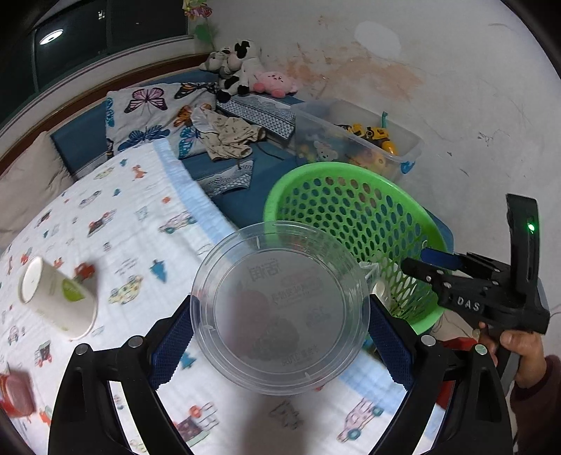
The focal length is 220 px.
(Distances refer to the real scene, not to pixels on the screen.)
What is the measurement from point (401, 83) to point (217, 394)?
3.169ft

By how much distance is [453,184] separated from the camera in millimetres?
621

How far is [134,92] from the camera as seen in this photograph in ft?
2.171

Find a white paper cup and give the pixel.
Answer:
[56,305]

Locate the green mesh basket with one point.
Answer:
(316, 175)

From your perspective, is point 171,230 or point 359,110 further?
point 359,110

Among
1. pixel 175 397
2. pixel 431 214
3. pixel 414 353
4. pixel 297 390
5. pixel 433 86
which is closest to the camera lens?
pixel 414 353

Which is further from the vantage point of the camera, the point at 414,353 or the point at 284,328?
the point at 284,328

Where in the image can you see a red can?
(16, 394)

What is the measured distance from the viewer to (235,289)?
11.5cm

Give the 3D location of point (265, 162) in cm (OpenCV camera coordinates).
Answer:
(-5.7, -31.0, 85.1)

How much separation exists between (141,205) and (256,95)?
932mm

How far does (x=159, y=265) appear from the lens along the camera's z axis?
208mm

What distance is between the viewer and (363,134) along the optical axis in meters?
0.564

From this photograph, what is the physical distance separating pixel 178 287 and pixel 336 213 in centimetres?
30.0

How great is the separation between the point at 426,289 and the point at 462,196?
66.4 centimetres

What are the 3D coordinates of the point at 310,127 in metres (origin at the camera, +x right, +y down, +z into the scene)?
(0.105, -0.385, 0.674)

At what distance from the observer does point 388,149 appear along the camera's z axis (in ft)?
2.141

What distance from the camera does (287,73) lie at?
2.890 ft

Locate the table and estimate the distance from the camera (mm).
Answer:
(116, 228), 233 mm

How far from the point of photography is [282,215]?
0.910 feet
